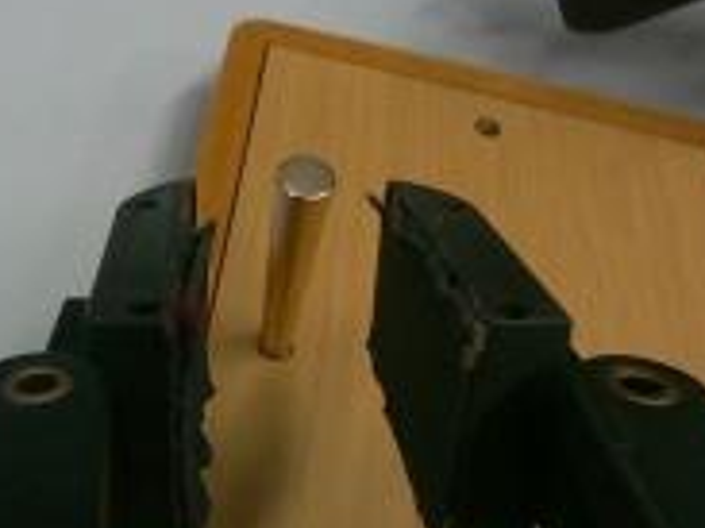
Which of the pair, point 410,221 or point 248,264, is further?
point 248,264

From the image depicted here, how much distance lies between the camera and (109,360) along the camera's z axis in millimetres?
68

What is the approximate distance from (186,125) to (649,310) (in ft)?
0.333

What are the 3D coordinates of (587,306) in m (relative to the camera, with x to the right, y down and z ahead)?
(0.041, 0.007, 0.158)

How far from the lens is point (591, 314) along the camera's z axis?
0.156m

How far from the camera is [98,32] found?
7.74 inches

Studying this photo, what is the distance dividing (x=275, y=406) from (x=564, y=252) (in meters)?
0.067

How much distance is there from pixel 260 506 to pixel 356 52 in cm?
10.4

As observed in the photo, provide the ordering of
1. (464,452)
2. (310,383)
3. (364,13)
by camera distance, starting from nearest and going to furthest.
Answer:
(464,452), (310,383), (364,13)

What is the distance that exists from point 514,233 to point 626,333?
0.026 metres

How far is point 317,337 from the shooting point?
137mm

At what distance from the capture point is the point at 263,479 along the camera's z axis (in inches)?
4.73

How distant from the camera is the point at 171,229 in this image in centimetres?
8.2

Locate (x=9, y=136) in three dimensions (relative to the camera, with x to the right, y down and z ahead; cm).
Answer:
(-7.4, -2.7, 17.0)

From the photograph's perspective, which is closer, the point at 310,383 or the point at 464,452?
the point at 464,452

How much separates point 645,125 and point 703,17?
95 millimetres

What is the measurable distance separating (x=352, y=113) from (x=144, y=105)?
4.9cm

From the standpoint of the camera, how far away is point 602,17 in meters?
0.196

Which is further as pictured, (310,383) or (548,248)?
(548,248)

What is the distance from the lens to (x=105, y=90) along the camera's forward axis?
186 mm

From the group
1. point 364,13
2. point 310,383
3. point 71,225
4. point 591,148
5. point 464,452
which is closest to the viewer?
point 464,452

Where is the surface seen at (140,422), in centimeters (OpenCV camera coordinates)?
(-1.8, 1.4, 7.0)

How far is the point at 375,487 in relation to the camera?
12.5cm
